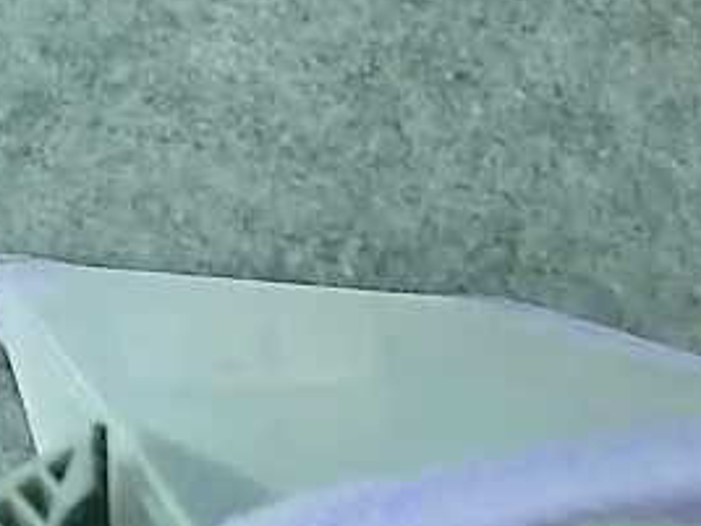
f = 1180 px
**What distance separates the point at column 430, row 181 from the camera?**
Its depth is about 0.319 metres.

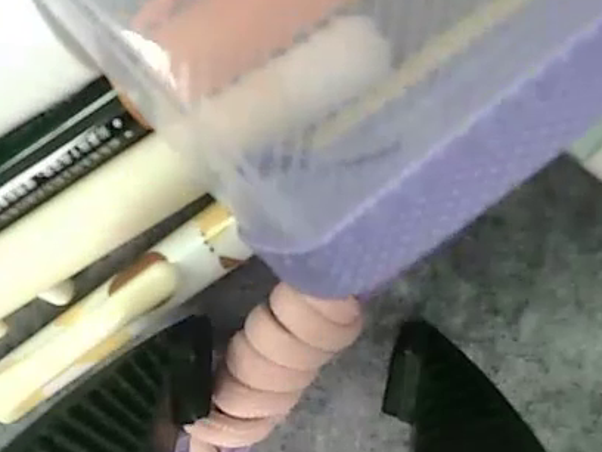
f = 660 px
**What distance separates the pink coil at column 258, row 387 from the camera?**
Its depth is about 0.110 metres.

